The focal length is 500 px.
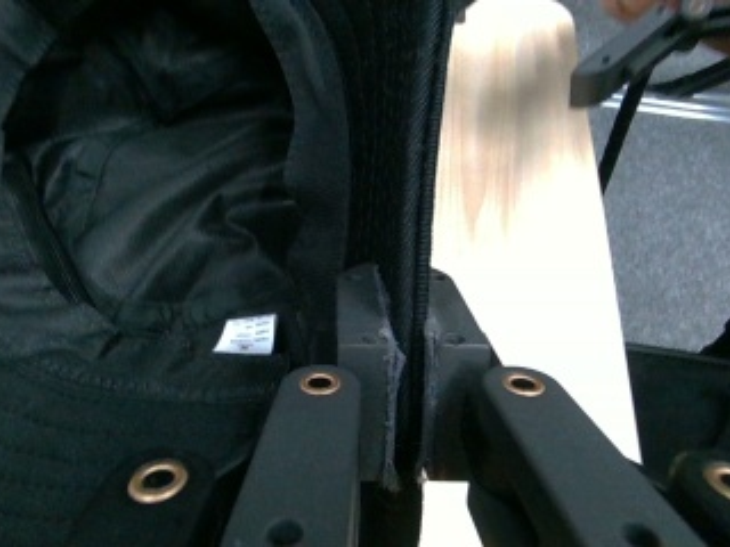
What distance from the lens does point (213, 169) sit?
24.9 centimetres

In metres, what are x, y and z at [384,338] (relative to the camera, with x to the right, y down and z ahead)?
(0.003, 0.011, 0.080)

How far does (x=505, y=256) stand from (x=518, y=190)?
4.3 centimetres

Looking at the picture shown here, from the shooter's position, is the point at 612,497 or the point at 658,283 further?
the point at 658,283

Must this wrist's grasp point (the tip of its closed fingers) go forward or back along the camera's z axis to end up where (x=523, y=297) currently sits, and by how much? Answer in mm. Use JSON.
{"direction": "forward", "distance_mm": 119}

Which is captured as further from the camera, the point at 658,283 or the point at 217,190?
the point at 658,283

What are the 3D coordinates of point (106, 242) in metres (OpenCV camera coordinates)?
(-0.120, -0.014, 0.224)

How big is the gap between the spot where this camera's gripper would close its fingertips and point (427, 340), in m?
0.033

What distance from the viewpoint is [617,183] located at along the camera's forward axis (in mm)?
1172

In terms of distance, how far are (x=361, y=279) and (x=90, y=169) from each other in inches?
7.73

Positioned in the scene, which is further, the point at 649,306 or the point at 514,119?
the point at 649,306

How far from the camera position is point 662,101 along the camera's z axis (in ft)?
4.320

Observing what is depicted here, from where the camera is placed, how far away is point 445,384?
0.258 feet

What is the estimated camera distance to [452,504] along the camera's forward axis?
0.615ft

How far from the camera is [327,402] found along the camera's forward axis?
0.217ft

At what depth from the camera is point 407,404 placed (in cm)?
8.3

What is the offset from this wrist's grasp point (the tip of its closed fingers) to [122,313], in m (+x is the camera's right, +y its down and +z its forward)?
(-0.110, 0.010, 0.095)

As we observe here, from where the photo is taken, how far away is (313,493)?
0.166 feet

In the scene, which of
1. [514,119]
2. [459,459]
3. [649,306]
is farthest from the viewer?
[649,306]

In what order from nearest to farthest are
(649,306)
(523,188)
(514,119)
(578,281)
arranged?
(578,281) < (523,188) < (514,119) < (649,306)

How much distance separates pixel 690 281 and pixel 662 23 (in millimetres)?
1039

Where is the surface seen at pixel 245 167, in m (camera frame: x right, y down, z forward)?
(-0.062, -0.055, 0.253)

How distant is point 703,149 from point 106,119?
4.608ft

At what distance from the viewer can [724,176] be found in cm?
120.0

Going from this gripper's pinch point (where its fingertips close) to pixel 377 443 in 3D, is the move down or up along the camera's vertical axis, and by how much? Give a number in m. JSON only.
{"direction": "down", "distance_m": 0.019}

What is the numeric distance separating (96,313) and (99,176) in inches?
2.95
